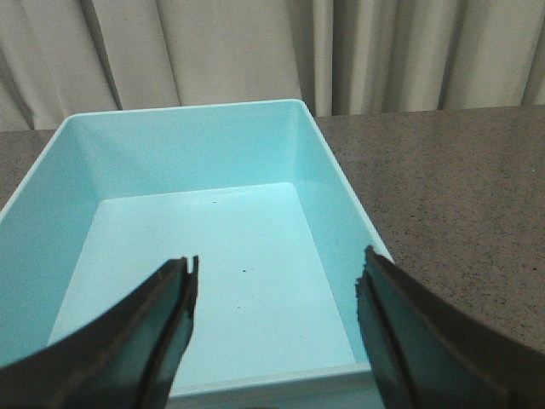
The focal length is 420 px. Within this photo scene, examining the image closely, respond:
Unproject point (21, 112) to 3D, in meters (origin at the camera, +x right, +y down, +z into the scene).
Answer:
(-0.374, -0.109, 0.626)

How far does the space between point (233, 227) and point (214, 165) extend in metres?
0.08

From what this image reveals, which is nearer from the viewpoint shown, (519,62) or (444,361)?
(444,361)

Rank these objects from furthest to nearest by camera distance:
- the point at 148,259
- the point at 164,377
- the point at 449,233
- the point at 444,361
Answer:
the point at 449,233 > the point at 148,259 > the point at 164,377 > the point at 444,361

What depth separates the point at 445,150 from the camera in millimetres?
556

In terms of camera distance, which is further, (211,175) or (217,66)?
(217,66)

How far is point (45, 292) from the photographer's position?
1.045 feet

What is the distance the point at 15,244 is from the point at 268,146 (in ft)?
0.84

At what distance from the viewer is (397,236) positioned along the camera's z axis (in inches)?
16.06

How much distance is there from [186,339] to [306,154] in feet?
1.02

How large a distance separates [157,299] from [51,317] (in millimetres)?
286

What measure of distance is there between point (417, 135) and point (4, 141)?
23.24 inches

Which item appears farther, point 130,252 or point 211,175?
point 211,175

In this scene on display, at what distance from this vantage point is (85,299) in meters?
0.35

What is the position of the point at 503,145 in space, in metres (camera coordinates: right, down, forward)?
(0.309, -0.054, 0.564)

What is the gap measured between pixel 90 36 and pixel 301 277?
44.8 centimetres

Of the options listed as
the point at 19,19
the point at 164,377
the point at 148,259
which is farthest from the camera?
the point at 19,19

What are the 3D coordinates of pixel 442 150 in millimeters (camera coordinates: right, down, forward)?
(224, -47, 557)

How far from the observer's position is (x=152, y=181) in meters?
0.46

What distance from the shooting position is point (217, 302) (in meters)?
0.34

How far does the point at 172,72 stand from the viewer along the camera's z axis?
612 mm

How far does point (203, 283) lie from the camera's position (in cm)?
35.9

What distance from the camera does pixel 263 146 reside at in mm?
459
